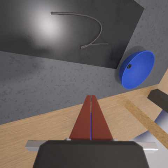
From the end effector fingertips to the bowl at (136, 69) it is 40.5 centimetres.
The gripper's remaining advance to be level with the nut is 29.2 centimetres.
